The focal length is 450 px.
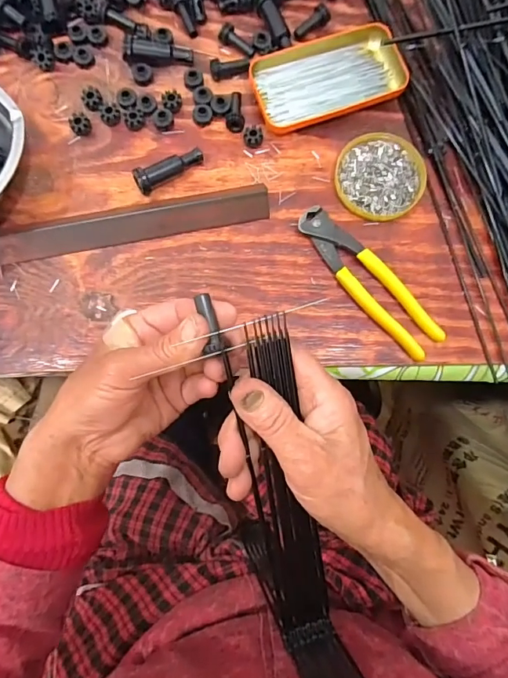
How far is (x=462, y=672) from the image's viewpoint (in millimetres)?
296

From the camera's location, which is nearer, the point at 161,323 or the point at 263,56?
the point at 161,323

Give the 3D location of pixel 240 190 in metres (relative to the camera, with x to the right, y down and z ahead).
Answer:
(-0.013, -0.139, 0.417)

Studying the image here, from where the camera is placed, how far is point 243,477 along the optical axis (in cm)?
26.7

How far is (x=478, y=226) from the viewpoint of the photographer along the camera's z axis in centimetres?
42.2

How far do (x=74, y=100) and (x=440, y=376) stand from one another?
446 mm

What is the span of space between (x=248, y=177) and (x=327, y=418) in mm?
264

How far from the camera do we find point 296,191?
42.5 cm

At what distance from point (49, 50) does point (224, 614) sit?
0.55 m

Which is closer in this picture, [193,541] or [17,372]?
[17,372]

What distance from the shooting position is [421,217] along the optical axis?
1.391ft

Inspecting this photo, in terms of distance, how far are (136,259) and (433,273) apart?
0.902 ft

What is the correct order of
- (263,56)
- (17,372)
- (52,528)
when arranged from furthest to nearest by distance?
(263,56) → (17,372) → (52,528)

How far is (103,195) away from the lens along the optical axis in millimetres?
421

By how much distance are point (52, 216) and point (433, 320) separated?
1.179ft

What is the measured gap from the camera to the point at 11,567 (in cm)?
27.1

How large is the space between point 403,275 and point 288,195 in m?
0.13

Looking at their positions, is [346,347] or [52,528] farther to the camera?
[346,347]

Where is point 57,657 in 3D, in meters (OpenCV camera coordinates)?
(-0.189, 0.307, 0.430)

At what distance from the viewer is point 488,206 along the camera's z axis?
420mm

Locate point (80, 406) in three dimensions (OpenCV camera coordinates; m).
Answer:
(-0.103, 0.040, 0.263)

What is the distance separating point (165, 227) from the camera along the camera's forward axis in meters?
0.41

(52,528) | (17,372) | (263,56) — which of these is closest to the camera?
(52,528)
